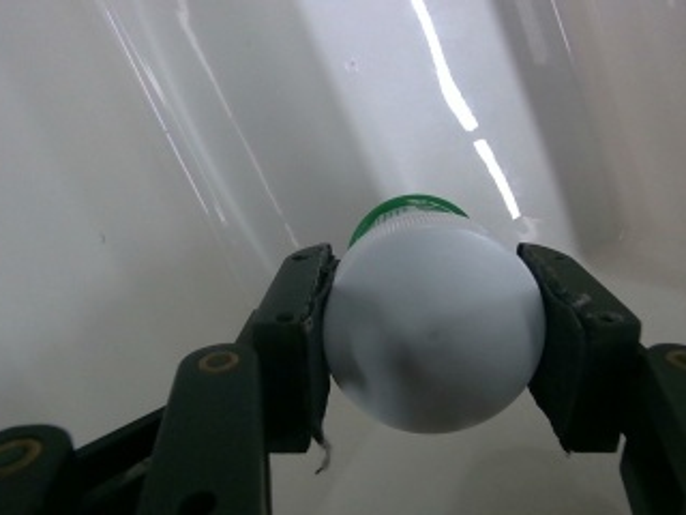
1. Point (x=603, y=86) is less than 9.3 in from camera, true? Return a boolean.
true
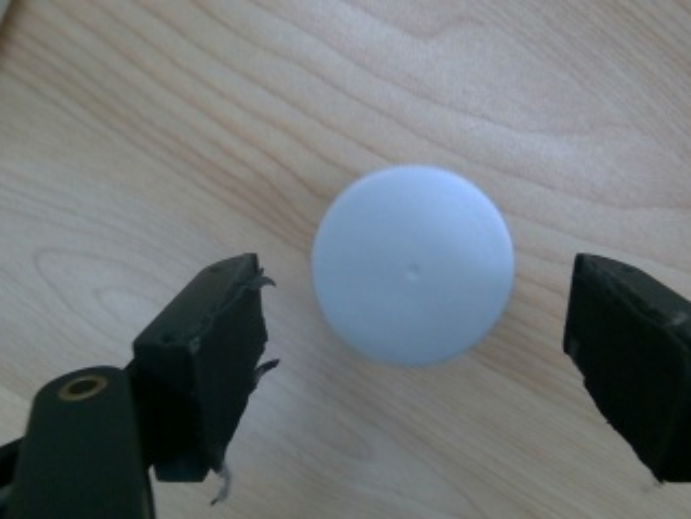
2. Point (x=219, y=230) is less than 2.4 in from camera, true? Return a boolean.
false
